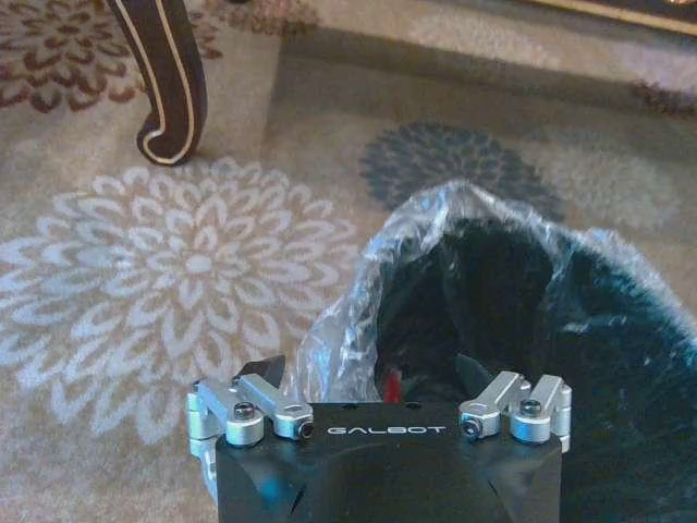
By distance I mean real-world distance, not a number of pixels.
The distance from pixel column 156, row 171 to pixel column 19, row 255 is 8.5 inches.
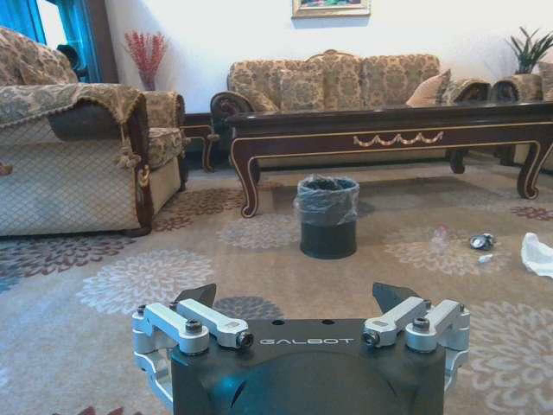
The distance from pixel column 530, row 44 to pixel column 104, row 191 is 165.1 inches.
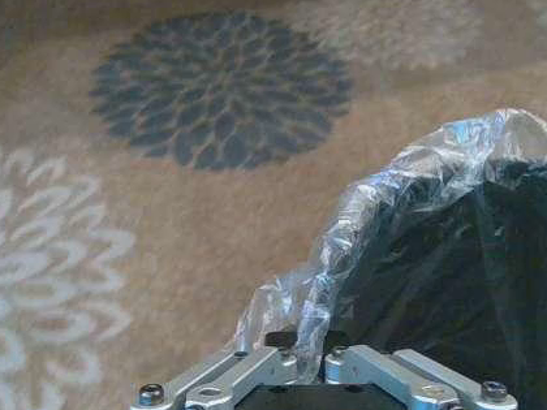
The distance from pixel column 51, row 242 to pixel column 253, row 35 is 18.4 inches.
